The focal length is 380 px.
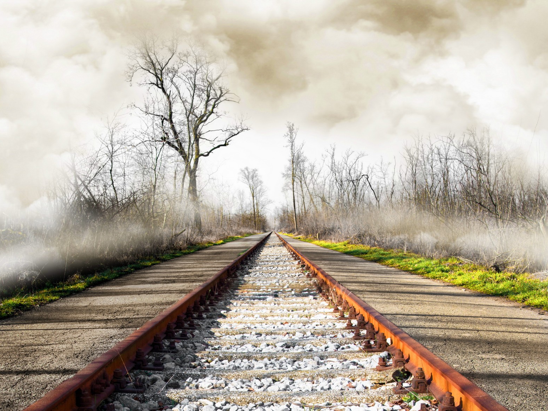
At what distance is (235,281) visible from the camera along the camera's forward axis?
784cm

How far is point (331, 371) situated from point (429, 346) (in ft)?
3.78

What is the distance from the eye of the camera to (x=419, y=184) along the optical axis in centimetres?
1287

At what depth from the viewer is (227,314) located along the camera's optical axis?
15.8ft

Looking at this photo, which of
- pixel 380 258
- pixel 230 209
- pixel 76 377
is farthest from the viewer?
pixel 230 209

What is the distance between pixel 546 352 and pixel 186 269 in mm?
7950

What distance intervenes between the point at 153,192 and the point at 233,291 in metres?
7.49

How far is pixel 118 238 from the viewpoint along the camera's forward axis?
10.4 metres

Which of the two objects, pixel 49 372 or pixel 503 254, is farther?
pixel 503 254

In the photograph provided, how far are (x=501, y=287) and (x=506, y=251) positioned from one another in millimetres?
1462

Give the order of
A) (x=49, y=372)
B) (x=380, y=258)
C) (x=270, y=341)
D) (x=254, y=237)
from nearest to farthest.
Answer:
(x=49, y=372)
(x=270, y=341)
(x=380, y=258)
(x=254, y=237)

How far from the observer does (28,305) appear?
540 centimetres

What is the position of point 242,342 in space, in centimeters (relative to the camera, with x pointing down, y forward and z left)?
(127, 357, 30)

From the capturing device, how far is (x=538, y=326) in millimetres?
4213

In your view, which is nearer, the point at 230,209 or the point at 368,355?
the point at 368,355

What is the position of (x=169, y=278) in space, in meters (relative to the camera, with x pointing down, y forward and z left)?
(1.54, 8.07, 2.19)

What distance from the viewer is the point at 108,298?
19.6 ft

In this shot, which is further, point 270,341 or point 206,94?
point 206,94

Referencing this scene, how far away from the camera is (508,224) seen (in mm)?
7968

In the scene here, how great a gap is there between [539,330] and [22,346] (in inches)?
202

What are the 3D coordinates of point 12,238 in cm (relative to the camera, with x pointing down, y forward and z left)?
(58, 672, 458)

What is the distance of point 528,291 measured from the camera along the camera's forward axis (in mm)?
5897

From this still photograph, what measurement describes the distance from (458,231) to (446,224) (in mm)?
497
